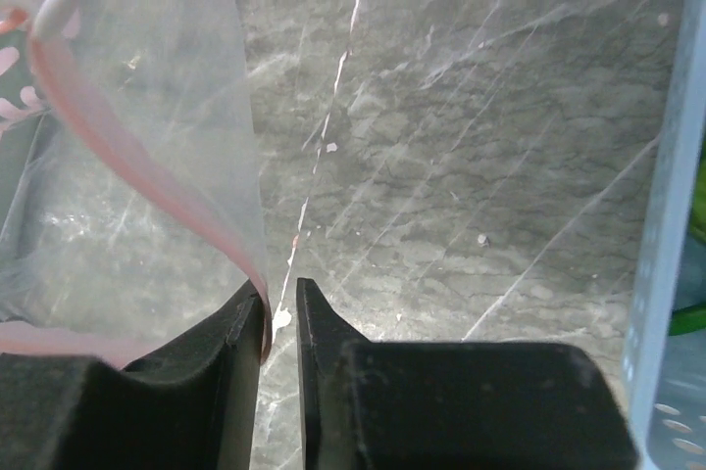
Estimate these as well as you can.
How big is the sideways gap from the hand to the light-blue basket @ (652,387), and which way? It's 12.1 centimeters to the right.
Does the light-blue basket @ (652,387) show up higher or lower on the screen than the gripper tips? The light-blue basket @ (652,387) is lower in the picture.
